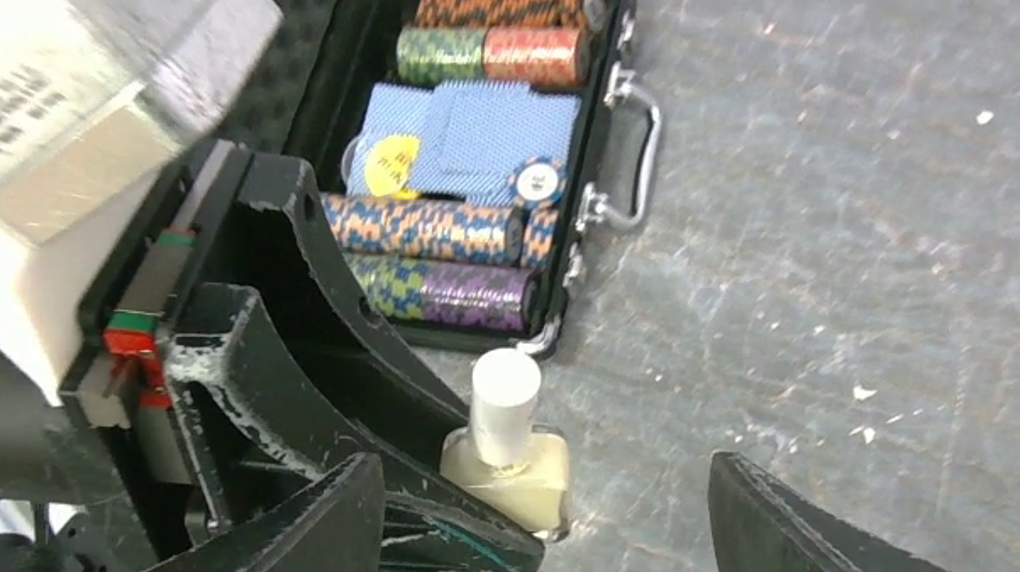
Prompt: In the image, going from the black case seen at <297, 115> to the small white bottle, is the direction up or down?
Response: Down

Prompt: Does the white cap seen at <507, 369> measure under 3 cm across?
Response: Yes

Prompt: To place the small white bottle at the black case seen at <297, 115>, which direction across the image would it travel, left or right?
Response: Left

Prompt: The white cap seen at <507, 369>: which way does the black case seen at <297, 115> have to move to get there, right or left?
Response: Right

